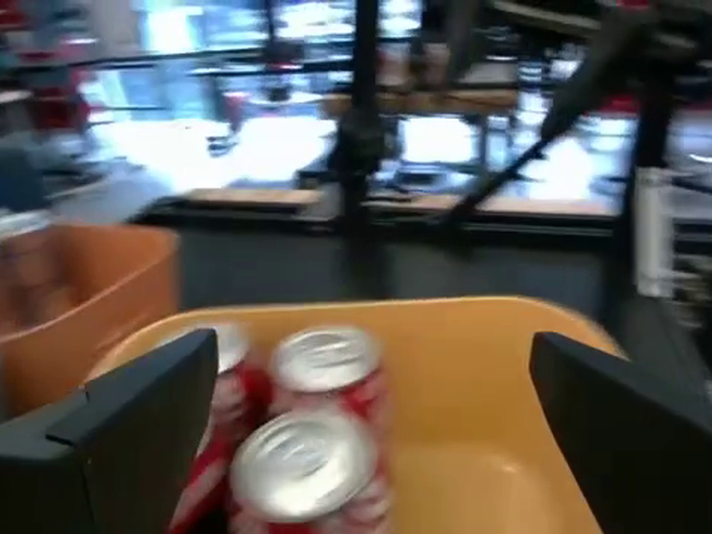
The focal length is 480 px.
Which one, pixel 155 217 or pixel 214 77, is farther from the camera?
pixel 214 77

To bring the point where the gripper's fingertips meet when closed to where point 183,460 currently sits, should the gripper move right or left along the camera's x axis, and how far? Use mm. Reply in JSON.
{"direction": "left", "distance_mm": 37}

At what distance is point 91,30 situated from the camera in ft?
12.12

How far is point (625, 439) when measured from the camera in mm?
79

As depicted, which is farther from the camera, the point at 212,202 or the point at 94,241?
the point at 212,202

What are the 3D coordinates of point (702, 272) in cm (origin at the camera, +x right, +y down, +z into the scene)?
(42.8, 0.7, 61.2)

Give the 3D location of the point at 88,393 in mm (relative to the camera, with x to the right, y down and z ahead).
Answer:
(-41, 19, 70)

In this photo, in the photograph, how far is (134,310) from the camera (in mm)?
376

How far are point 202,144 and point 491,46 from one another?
12.966ft

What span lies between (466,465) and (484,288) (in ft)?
0.85

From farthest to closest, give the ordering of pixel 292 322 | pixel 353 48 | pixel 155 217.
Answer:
pixel 155 217
pixel 353 48
pixel 292 322

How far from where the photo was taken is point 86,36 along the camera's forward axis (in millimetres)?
3713

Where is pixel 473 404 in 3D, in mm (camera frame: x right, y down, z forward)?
(79, 93, 327)

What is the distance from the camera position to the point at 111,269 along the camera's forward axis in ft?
1.53

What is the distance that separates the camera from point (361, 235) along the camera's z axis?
71.2 cm

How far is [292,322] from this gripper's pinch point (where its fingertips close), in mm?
202

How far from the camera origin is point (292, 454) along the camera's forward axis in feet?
0.72

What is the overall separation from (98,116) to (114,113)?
0.15 metres

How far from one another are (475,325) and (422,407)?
69mm

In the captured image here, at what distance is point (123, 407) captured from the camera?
67mm

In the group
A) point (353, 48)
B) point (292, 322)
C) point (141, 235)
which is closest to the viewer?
point (292, 322)

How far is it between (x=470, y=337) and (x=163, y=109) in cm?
420.1

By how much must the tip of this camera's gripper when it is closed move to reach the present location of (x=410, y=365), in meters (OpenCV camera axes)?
(0.030, 0.045, 0.207)

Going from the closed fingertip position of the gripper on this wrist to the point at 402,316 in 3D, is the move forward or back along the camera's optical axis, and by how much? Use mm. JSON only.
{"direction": "forward", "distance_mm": 195}

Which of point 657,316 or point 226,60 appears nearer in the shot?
point 657,316

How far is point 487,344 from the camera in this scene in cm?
31.2

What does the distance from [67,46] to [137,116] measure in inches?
28.34
